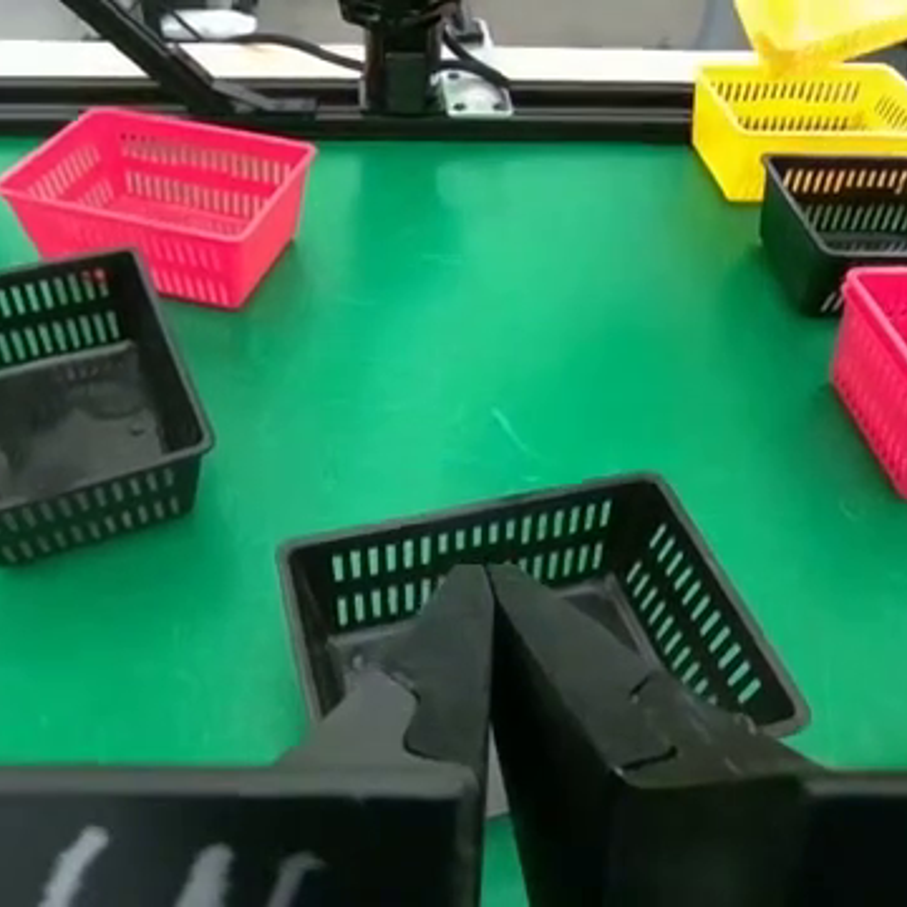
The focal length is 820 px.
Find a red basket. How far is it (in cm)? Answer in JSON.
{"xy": [167, 187], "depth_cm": 51.7}
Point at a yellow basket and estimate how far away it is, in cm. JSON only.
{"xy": [845, 112], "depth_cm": 59.4}
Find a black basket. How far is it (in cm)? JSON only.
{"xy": [56, 416], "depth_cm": 39.1}
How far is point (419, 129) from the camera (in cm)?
59.6
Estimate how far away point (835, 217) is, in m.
0.519
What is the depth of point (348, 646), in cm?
31.4
